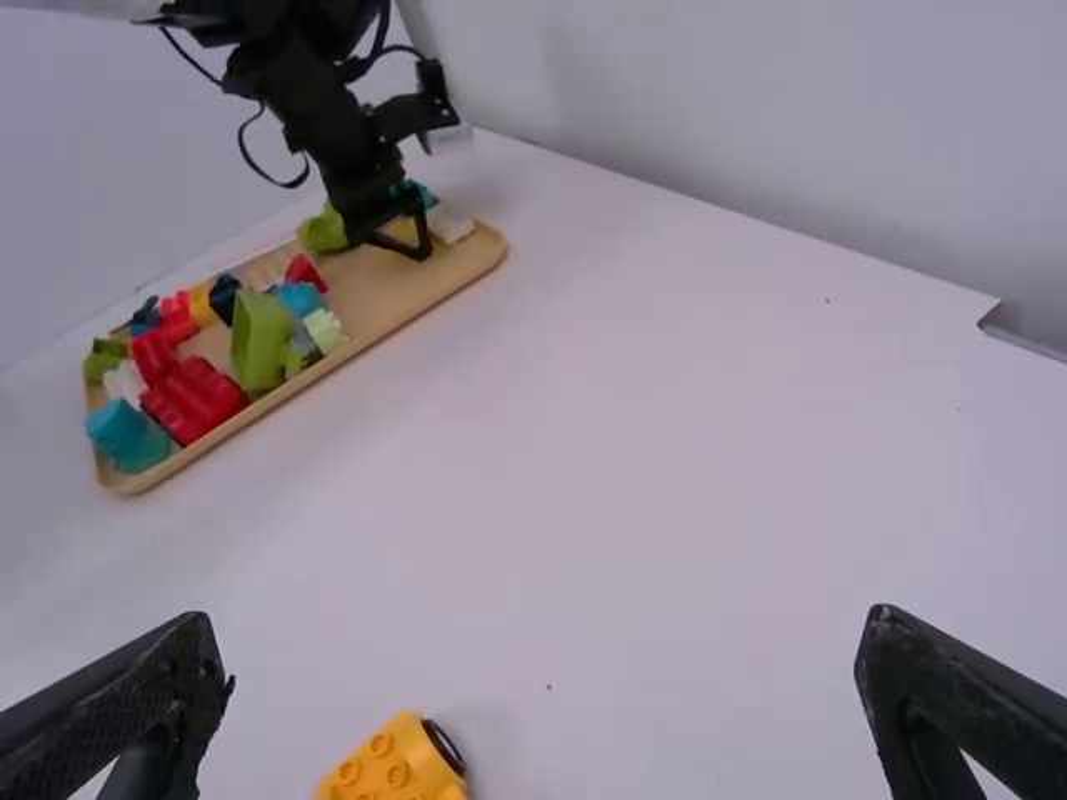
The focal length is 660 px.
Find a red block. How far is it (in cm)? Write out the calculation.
Location: (194, 399)
Endpoints: (162, 426), (224, 375)
Apparent span = √((224 - 162)² + (426 - 375)²) = 80 px
Actual span ≈ 5.9 cm
Depth = focal length × actual span / apparent span = 660 × 5.9 / 80 = 48.7 cm
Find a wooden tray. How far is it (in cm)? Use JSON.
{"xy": [379, 290], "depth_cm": 58.5}
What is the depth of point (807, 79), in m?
0.428
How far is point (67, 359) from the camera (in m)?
0.677
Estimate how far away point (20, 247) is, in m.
0.652
